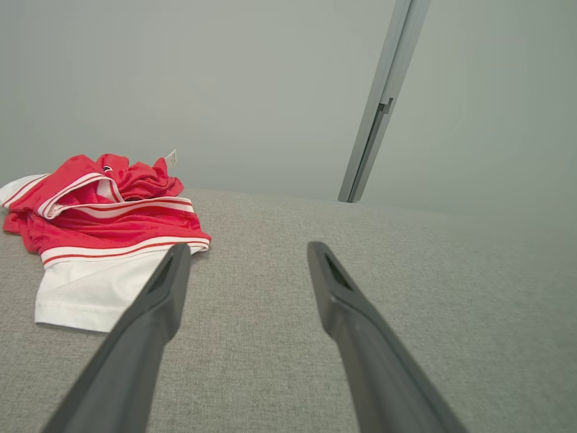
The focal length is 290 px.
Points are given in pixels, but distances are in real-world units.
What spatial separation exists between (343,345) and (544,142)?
3.224 feet

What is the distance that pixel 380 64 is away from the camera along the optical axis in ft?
2.173

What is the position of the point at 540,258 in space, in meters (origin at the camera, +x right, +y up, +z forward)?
(0.343, -0.058, 0.426)

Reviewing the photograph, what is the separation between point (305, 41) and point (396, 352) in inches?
26.53

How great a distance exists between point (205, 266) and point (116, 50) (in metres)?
0.556

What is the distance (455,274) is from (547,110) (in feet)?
2.232

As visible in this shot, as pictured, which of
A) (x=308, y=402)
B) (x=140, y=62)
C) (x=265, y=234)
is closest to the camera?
(x=308, y=402)

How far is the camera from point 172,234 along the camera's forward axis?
11.08 inches

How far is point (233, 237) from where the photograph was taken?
326mm

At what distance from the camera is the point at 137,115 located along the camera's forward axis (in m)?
0.635

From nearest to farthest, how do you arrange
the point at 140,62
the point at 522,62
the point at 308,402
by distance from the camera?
the point at 308,402, the point at 140,62, the point at 522,62

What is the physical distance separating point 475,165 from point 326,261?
0.866 m

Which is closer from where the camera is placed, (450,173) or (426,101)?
(426,101)

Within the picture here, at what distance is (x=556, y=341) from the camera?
0.907ft

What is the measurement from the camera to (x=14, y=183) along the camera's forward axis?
31.0 cm

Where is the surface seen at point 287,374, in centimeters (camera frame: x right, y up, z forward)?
(-0.1, -10.9, 19.8)

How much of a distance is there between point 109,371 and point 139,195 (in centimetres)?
34.5

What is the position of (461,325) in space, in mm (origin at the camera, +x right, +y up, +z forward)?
(153, -97, 270)

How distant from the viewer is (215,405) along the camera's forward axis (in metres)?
0.171

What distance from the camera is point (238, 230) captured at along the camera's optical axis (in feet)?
1.132

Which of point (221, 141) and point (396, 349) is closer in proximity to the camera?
point (396, 349)

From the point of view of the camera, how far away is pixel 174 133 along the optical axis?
2.185 ft
